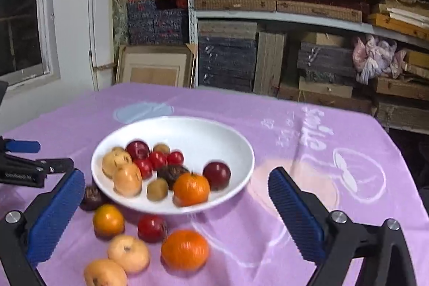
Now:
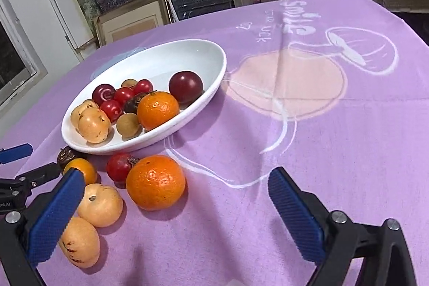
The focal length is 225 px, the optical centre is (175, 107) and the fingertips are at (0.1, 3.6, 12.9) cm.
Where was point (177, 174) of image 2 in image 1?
[205, 248]
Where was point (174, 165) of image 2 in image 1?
[206, 242]
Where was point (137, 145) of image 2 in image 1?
[170, 214]
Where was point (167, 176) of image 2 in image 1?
[201, 250]
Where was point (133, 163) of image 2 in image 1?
[165, 228]
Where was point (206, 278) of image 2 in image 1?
out of view
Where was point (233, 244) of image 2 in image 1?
out of view
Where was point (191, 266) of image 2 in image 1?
out of view
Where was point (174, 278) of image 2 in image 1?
out of view
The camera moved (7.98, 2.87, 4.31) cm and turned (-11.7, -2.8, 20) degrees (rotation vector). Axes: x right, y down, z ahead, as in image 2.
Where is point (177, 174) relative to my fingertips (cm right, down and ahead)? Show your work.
Match in image 1: (205, 248)
Lens distortion: too large to triangulate
Depth by eye: about 16.7 cm
Right of the camera: about 0.1 cm
Down from the camera: about 5.2 cm
From the fingertips = (right, down, depth) - fingertips = (0.1, 5.2, 16.7) - (0.1, 3.6, 12.9) = (0.0, 1.6, 3.8) cm
Between the fingers? no
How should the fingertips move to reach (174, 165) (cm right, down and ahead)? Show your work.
Match in image 1: (206, 242)
Lens distortion: too large to triangulate
Depth by eye: about 17.2 cm
Right of the camera: about -0.1 cm
Down from the camera: about 4.6 cm
From the fingertips = (right, down, depth) - fingertips = (-0.1, 4.6, 17.2) - (0.1, 3.6, 12.9) = (-0.2, 1.0, 4.3) cm
Between the fingers? no
